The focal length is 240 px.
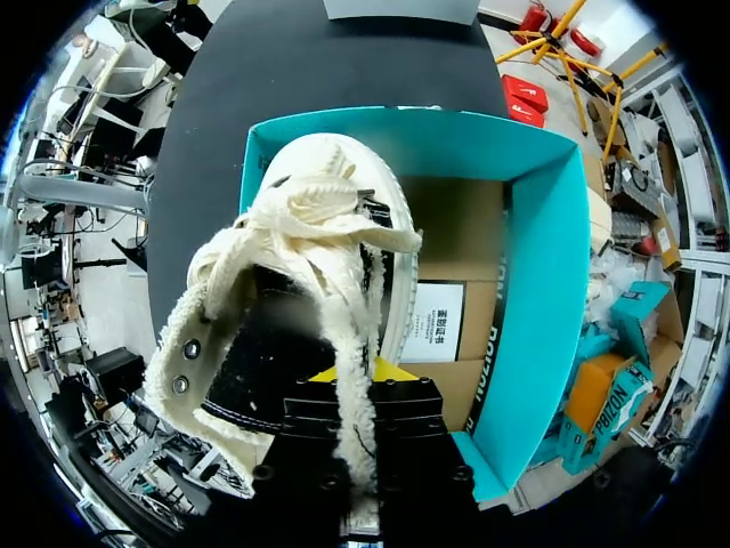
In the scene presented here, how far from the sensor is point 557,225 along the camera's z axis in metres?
0.174

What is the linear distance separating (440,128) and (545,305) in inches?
7.62

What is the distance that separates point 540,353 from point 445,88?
0.382 meters

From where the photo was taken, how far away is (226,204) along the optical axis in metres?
0.323

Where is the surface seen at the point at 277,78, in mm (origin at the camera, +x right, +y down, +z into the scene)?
(-153, -337, 299)

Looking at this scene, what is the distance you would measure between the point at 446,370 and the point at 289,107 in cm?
46.2

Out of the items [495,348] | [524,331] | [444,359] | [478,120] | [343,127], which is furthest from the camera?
[444,359]

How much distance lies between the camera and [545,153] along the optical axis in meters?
0.162

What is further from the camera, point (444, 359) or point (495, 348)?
point (444, 359)

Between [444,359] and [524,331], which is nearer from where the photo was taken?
[524,331]

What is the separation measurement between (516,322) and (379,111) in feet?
0.857

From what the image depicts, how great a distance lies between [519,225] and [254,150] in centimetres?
28.9

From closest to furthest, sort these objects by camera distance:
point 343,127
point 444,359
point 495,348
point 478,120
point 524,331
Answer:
point 478,120, point 343,127, point 524,331, point 495,348, point 444,359

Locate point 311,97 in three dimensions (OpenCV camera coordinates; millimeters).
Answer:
(-83, -271, 298)

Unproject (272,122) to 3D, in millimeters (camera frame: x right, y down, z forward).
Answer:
(-73, -116, 152)

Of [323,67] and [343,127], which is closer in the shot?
[343,127]

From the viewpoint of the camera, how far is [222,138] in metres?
0.315

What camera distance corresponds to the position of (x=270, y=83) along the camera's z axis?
301 millimetres

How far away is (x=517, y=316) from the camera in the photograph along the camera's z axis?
0.238m

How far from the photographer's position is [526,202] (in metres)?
0.227

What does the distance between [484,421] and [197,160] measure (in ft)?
2.076

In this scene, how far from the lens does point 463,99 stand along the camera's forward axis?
277 millimetres

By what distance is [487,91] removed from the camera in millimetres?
271
